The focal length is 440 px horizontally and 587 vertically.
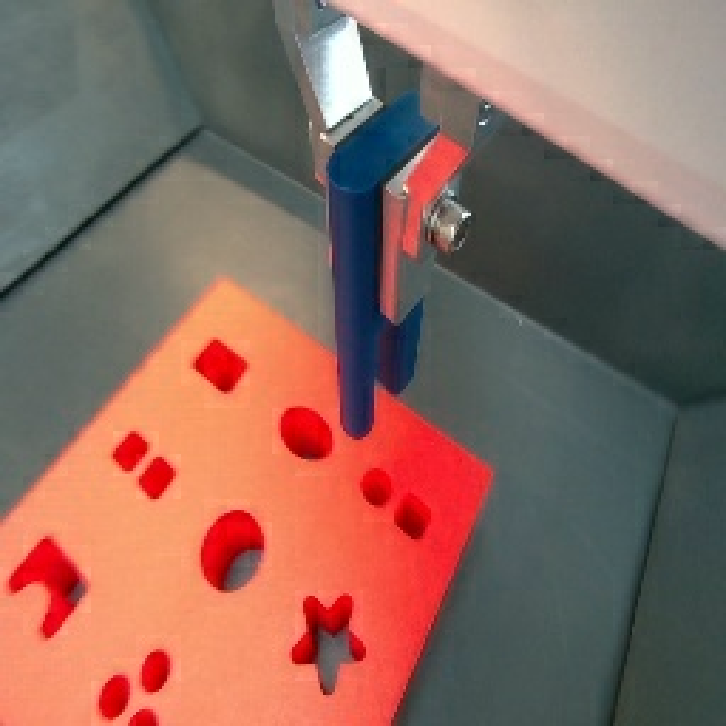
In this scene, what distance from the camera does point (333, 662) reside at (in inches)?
10.36

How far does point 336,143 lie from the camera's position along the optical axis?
0.12 metres

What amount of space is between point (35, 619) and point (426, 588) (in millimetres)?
209

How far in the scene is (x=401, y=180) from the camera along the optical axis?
11.9 cm

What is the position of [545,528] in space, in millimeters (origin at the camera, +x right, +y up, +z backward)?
(132, -86, -304)

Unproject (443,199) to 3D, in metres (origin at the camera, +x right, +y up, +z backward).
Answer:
(0.023, 0.032, -0.114)

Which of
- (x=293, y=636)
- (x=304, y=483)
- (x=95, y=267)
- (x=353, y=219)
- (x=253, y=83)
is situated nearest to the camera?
(x=353, y=219)

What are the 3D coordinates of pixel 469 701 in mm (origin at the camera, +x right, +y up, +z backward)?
(67, -150, -258)

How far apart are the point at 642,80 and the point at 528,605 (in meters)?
0.28

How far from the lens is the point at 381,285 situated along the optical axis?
0.451 feet

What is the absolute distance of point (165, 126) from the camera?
500 mm

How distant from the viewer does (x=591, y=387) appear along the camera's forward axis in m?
0.36

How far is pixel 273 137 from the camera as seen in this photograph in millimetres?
471

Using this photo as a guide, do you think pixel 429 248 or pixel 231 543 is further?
pixel 231 543

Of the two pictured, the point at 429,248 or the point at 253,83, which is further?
the point at 253,83

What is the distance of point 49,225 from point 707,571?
0.57m

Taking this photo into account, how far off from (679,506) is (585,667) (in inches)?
4.14

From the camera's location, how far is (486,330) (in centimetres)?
38.5

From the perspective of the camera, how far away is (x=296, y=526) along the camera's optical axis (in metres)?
0.26

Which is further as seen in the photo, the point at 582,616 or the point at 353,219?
the point at 582,616

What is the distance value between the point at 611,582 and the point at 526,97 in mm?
294

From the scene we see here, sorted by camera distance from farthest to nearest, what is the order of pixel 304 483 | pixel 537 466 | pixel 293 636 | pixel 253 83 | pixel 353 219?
pixel 253 83
pixel 537 466
pixel 304 483
pixel 293 636
pixel 353 219

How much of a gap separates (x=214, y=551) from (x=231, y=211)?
28.5 centimetres
